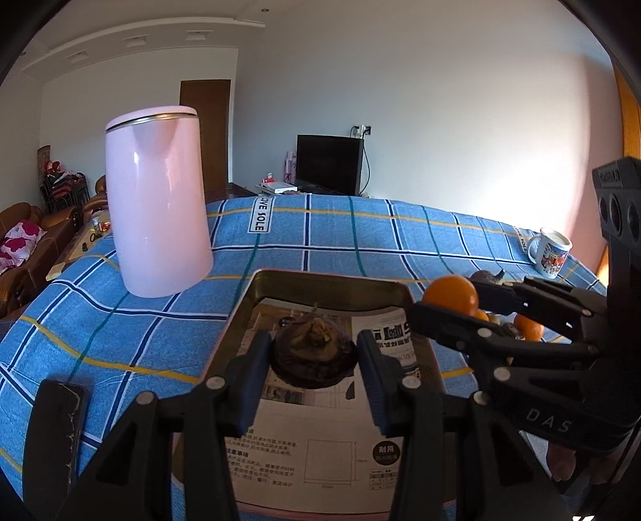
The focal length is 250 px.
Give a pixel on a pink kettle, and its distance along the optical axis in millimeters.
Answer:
(158, 209), 217 millimeters

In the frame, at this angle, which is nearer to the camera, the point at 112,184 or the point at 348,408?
the point at 348,408

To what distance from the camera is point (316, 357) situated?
103 mm

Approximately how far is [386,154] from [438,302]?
1.675 m

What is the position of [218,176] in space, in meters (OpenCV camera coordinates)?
(-1.712, -1.765, 3.940)

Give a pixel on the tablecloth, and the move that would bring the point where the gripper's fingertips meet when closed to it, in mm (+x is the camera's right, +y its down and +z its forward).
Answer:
(341, 241), offset (44, -88, 259)

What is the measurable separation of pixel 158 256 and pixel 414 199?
1.537 m

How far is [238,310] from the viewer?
183mm

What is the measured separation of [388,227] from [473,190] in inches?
42.93

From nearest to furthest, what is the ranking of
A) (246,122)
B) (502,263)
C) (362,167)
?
(502,263)
(362,167)
(246,122)

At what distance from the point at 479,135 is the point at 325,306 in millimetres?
1372

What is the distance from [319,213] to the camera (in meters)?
0.413

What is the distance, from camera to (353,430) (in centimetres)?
14.4

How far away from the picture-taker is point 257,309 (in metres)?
0.242

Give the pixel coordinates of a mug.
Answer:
(551, 253)

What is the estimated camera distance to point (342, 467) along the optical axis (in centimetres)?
11.9

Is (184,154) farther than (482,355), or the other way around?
(184,154)

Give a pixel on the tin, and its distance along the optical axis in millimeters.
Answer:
[333,277], 233 millimeters

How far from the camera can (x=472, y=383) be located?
173mm

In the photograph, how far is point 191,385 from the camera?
0.523ft

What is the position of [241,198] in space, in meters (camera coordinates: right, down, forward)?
(-0.132, -0.138, 0.421)
